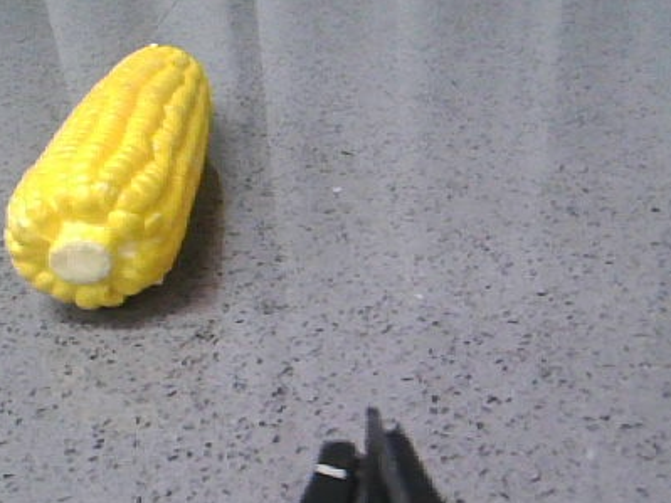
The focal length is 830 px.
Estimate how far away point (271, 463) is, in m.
0.200
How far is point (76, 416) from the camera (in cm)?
21.7
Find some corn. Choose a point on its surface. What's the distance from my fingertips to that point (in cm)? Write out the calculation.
Where the fingertips would meet: pixel (375, 502), depth: about 11.7 cm
Corn: pixel (116, 174), depth: about 23.4 cm
Forward = object depth - fingertip depth = 23.4 - 11.7 = 11.7 cm
Right of the fingertips: about -7.0 cm
Down from the fingertips: about -6.0 cm
Total distance = sqrt(forward^2 + right^2 + down^2) = sqrt(11.7^2 + (-7.0)^2 + (-6.0)^2) = 14.9 cm
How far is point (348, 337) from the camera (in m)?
0.242
